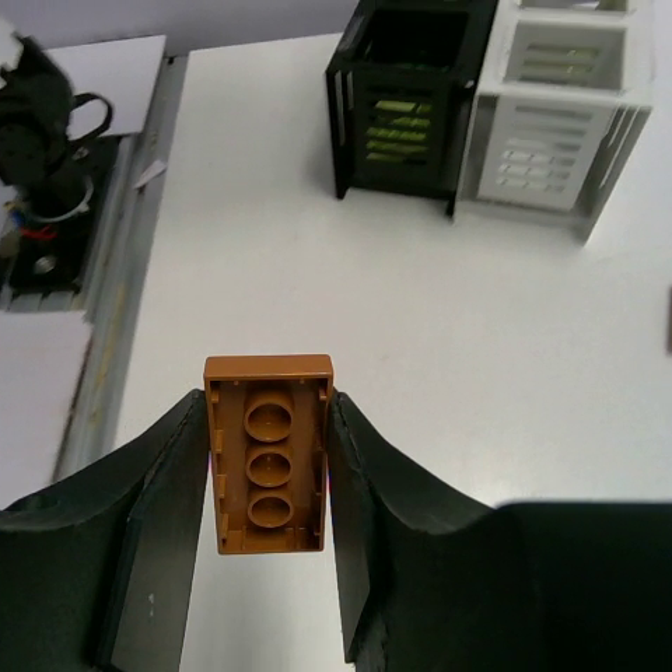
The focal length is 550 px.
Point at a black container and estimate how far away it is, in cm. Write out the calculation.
Position in the image: (402, 73)
Edges: (326, 79), (470, 110)
Span in the image = √((470 − 326)² + (110 − 79)²) = 147 px
Actual span ≈ 10.9 cm
Distance from the camera = focal length × actual span ÷ span in the image = 550 × 10.9 ÷ 147 = 40.8 cm
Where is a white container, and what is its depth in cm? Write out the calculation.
Position in the image: (564, 91)
Edges: (478, 94), (642, 124)
Span in the image = √((642 − 478)² + (124 − 94)²) = 167 px
Actual span ≈ 10.6 cm
Distance from the camera = focal length × actual span ÷ span in the image = 550 × 10.6 ÷ 167 = 34.9 cm
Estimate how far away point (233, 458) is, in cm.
14.7
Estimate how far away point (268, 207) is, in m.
0.52
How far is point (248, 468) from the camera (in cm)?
14.5
